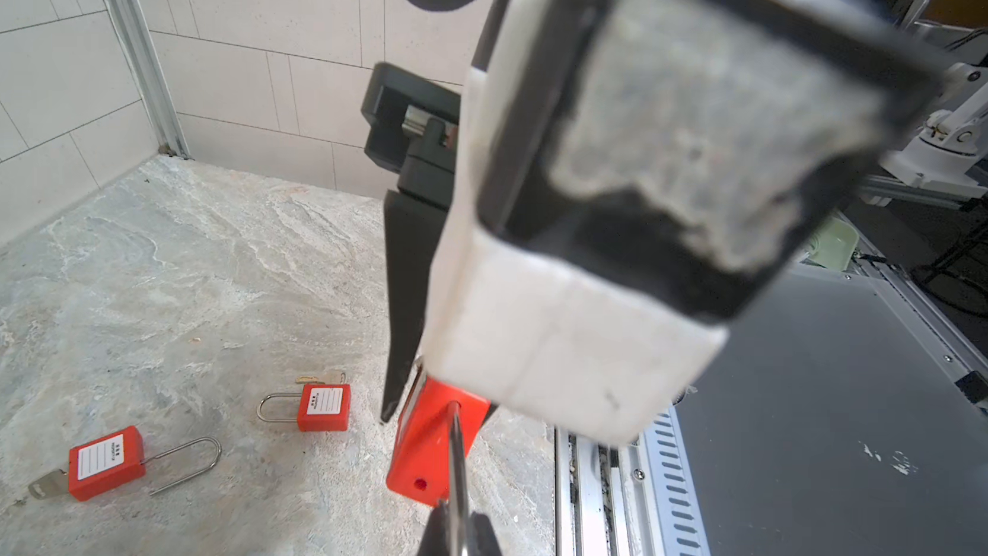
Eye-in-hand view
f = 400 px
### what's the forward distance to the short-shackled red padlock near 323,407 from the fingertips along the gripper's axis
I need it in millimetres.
~238 mm

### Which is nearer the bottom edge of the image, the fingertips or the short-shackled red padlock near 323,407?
the fingertips

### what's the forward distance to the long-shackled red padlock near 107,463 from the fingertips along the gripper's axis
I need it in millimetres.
~179 mm

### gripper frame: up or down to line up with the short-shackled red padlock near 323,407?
down

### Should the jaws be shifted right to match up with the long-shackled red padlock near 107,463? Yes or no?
no

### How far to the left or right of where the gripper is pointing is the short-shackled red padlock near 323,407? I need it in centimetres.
left: 11.7 cm

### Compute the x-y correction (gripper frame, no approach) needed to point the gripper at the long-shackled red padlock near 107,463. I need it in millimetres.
left: 280 mm and down: 174 mm

